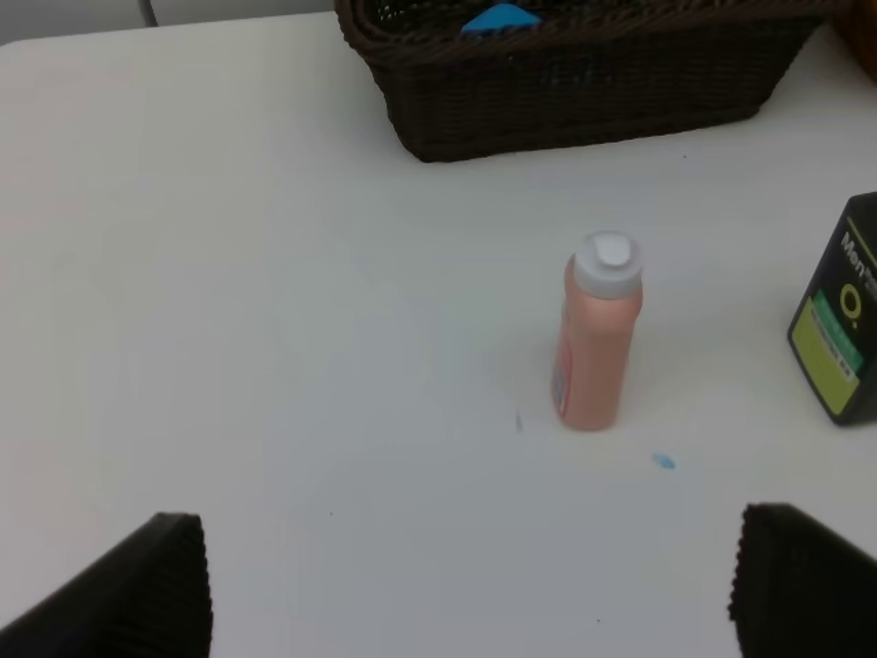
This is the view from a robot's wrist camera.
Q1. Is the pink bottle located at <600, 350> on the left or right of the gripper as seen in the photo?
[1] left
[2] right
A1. [2]

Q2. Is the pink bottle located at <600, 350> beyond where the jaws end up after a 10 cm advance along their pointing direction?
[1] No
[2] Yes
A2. [2]

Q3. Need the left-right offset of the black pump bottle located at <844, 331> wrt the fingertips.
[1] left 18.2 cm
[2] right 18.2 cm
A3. [2]

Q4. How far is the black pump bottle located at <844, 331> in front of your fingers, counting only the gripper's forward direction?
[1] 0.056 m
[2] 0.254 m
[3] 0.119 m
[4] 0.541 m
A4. [2]

